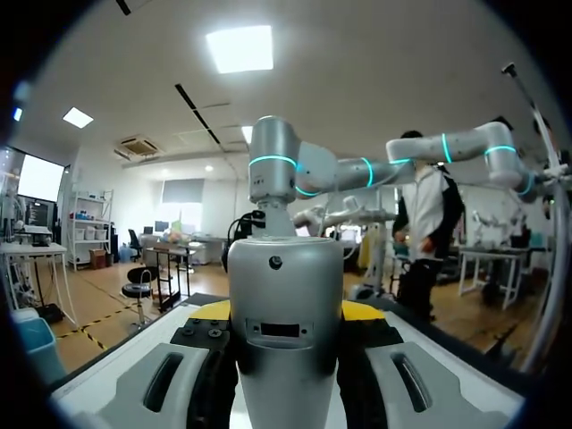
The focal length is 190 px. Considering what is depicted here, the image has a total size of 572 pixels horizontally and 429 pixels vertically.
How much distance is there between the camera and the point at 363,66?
1.340 meters

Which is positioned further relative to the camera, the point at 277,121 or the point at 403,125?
the point at 403,125

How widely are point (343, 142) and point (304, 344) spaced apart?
11.700 ft

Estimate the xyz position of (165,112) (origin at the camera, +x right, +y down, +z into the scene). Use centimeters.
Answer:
(-183.4, -160.4, 198.7)

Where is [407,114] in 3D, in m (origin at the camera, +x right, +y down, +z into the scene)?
(1.646, -1.492, 1.967)

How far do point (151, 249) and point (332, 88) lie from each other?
8.922 feet

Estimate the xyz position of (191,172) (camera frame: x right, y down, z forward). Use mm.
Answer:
(-2597, -1292, 4379)

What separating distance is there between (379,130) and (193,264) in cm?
498.1

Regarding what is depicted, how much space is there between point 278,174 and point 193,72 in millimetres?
2127

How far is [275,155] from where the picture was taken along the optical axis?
0.352 m

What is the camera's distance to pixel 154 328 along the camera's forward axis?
10.84 inches

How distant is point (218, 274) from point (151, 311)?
2270 mm

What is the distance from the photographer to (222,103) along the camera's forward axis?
2.057 m

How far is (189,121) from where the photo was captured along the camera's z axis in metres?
2.396

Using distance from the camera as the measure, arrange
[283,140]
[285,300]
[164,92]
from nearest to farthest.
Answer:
[285,300] → [283,140] → [164,92]

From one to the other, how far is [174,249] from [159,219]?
3821 mm

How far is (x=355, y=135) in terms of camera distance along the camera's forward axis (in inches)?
111.65

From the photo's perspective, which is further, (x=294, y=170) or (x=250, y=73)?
(x=250, y=73)

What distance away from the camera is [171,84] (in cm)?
146.0

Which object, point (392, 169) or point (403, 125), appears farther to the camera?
point (403, 125)

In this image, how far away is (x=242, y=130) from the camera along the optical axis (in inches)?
113.30

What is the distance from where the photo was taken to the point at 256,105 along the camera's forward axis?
2.191 metres

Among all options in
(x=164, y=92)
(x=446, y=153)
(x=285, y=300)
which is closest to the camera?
(x=285, y=300)
